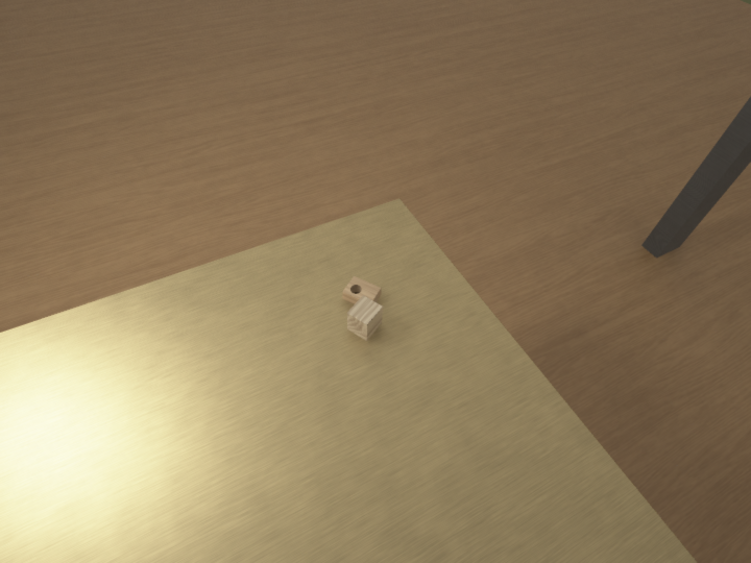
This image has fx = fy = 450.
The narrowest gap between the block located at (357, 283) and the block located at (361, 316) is 8 mm.
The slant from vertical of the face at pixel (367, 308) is 90 degrees.
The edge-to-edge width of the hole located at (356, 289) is 22 mm.
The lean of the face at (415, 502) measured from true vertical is 90 degrees.
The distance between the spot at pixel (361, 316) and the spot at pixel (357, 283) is 105 mm.
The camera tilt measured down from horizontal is 52 degrees.
